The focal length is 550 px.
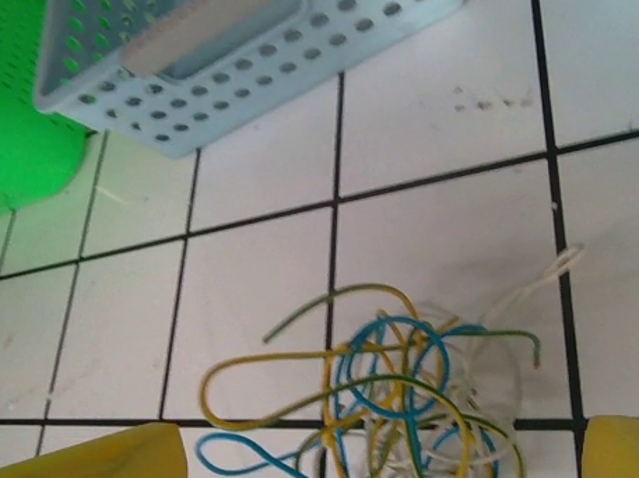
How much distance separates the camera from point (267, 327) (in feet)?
0.85

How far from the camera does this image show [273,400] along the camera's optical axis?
0.24 m

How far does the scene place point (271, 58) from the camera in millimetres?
268

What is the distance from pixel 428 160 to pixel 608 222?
0.08 m

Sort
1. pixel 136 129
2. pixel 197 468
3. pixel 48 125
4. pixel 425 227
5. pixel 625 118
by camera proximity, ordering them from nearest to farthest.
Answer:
1. pixel 625 118
2. pixel 425 227
3. pixel 197 468
4. pixel 136 129
5. pixel 48 125

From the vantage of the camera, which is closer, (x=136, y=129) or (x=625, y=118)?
(x=625, y=118)

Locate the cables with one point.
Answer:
[397,442]

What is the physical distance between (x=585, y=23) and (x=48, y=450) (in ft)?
1.16

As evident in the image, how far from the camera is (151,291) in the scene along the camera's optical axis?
12.51 inches

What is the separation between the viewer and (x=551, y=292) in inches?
7.46

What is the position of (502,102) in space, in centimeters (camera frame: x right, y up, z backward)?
(7.7, 5.7, -22.6)

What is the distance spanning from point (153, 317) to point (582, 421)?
0.23m

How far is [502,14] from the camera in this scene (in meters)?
0.24

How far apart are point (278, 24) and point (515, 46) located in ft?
0.34

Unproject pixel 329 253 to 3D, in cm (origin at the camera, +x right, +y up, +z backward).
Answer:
(0.5, -0.7, -25.3)

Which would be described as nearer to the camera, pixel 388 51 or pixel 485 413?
pixel 485 413

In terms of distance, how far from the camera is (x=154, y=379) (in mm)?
294

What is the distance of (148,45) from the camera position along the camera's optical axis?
238mm
